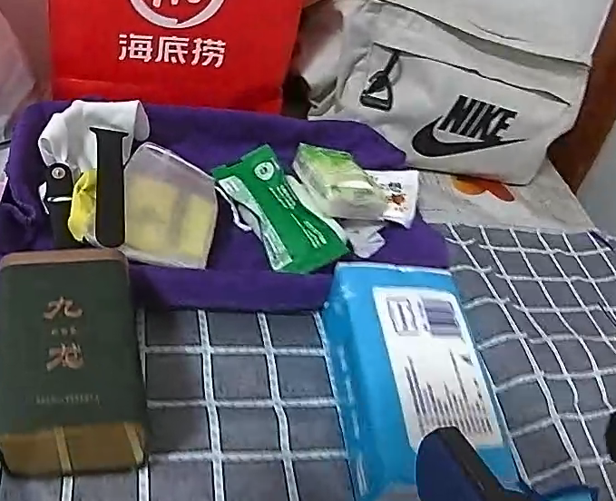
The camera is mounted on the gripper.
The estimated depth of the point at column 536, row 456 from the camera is 36.3 cm.
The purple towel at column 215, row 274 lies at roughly 36.5 cm from the camera.
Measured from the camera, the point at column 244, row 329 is 38.2 cm away.
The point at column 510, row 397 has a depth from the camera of 39.7 cm.
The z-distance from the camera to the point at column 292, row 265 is 40.2 cm.
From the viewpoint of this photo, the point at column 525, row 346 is 42.5 cm away.
